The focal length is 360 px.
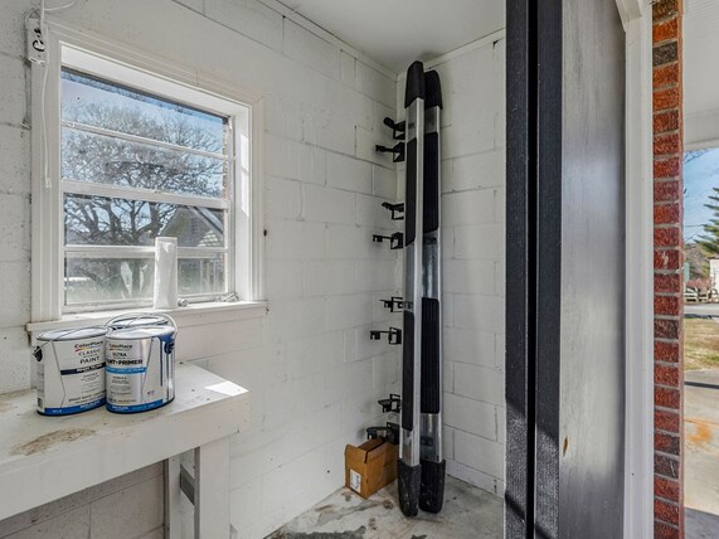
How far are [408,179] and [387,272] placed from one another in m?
0.66

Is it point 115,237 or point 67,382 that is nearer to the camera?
point 67,382

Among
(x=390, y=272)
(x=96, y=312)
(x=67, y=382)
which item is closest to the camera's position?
(x=67, y=382)

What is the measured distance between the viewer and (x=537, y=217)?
1.67 ft

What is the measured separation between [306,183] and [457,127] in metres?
1.03

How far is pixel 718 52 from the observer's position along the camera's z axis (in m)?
2.59

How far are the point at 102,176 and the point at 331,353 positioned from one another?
1.40m

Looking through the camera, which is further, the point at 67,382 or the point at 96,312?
the point at 96,312

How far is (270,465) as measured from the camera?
1.74 m

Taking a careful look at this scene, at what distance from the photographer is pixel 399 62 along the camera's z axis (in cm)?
233

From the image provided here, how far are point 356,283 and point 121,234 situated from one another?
128 cm

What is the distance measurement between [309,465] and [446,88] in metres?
2.38

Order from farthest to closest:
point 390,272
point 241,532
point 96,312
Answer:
point 390,272 → point 241,532 → point 96,312

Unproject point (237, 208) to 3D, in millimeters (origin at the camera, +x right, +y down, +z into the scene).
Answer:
(-603, -301, 1720)

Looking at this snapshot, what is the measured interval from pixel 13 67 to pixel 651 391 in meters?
2.48

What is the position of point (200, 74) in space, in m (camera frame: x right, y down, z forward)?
(-0.68, -0.83, 1.48)

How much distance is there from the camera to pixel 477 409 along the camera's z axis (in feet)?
7.10

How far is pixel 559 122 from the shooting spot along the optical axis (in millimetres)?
554

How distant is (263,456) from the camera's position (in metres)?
1.71

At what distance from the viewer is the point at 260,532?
1.68m

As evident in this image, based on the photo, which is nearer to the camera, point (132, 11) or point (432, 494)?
point (132, 11)

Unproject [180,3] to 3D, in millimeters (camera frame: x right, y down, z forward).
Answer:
(-728, -1082, 1411)

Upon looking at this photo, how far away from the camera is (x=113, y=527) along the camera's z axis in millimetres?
1230
